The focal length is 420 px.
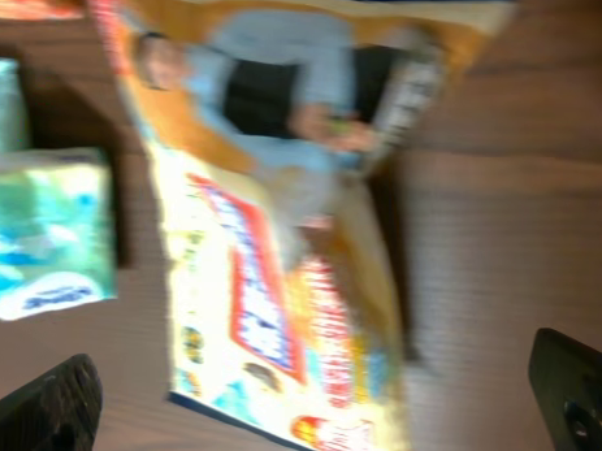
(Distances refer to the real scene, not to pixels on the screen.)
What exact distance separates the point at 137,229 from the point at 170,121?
11.0 centimetres

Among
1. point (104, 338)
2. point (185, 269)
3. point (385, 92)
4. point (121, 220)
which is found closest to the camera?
point (385, 92)

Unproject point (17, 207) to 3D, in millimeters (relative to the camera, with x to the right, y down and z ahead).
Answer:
(-117, -8, 174)

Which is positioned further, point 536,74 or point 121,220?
point 121,220

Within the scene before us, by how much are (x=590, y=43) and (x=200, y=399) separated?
211mm

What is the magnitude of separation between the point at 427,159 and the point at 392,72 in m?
0.07

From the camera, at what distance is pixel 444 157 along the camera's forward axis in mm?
166

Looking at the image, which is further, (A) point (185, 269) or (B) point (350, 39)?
(A) point (185, 269)

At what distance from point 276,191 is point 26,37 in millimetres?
152

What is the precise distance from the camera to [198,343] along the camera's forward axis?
0.18 metres

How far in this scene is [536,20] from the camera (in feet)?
0.46

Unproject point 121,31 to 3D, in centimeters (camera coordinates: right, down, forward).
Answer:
(-5.4, -5.8, 12.6)

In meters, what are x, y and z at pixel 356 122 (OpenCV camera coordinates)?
(0.014, -0.026, 0.108)

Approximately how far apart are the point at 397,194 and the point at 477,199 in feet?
0.10

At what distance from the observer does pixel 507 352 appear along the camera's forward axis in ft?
0.65

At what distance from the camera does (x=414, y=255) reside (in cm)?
18.7

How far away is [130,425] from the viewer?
29.1 cm

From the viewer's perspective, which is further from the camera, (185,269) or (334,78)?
(185,269)

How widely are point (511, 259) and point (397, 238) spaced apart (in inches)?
1.90

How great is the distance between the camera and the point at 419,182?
17.3 cm

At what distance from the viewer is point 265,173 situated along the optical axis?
11.6 centimetres

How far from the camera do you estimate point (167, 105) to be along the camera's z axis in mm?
121

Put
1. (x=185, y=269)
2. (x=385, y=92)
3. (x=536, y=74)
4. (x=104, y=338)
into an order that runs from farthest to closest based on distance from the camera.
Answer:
(x=104, y=338) → (x=185, y=269) → (x=536, y=74) → (x=385, y=92)
